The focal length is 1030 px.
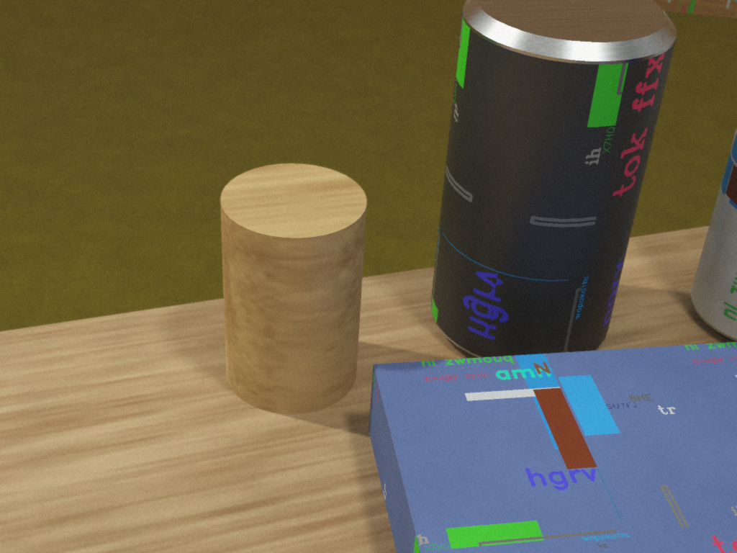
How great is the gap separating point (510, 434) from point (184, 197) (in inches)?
67.12

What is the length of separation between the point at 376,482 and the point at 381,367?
0.115 ft

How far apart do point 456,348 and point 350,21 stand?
8.070ft

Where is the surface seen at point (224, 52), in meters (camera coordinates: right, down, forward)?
(-0.351, -0.546, 2.516)

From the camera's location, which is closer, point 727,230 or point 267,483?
point 267,483

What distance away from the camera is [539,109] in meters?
0.304

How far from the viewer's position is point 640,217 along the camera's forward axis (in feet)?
6.466

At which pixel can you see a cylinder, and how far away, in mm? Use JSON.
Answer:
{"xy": [292, 285], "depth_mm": 309}

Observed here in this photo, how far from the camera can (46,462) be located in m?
0.315

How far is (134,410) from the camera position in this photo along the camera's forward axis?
33.6 centimetres

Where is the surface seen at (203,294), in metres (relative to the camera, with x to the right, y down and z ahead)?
(-0.271, 0.030, 1.692)

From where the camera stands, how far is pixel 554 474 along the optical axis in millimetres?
282

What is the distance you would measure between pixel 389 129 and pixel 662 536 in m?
1.995

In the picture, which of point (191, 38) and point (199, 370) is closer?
point (199, 370)

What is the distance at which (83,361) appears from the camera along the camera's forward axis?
35.5 centimetres

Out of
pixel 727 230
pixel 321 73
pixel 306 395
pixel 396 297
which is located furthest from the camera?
pixel 321 73

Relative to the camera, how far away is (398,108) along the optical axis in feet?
7.582

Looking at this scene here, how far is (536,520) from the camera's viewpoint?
26.8 cm
